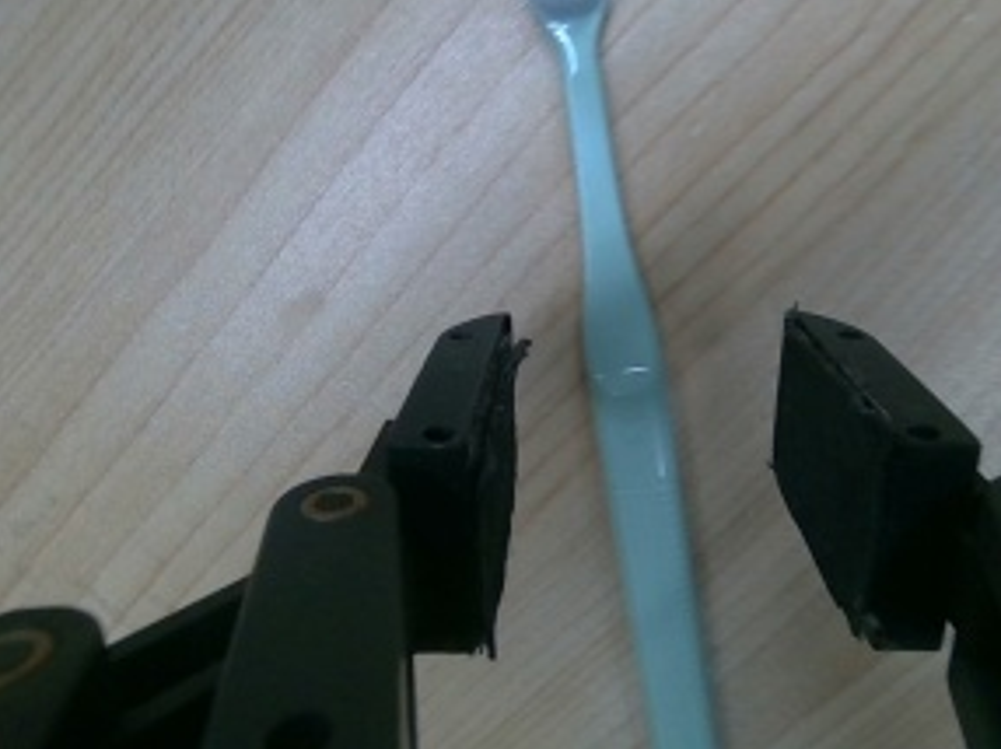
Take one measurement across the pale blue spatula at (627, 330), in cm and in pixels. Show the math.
Real size: about 1.2 cm
Endpoints: (584, 337), (657, 327)
Size in the image = sqrt((657 - 584)^2 + (337 - 327)^2) = 74 px
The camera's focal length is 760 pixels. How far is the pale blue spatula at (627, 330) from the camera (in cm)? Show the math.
Depth = focal length * real size / size in the image = 760 * 1.2 / 74 = 12.3 cm
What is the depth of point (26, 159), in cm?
12.9
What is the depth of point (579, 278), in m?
0.129
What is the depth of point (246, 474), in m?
0.141
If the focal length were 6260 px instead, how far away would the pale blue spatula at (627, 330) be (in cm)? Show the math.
Depth = focal length * real size / size in the image = 6260 * 1.2 / 74 = 101.5 cm
